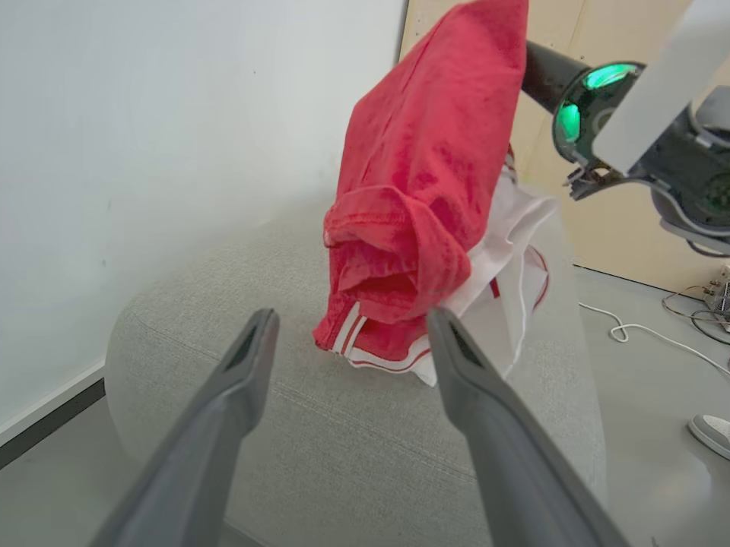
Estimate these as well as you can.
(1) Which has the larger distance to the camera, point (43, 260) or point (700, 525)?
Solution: point (700, 525)
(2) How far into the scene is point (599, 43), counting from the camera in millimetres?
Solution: approximately 1252 mm
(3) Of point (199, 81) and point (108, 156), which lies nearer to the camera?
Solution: point (108, 156)
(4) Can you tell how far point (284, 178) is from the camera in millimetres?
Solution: approximately 1041 mm
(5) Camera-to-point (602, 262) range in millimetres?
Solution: approximately 1573 mm
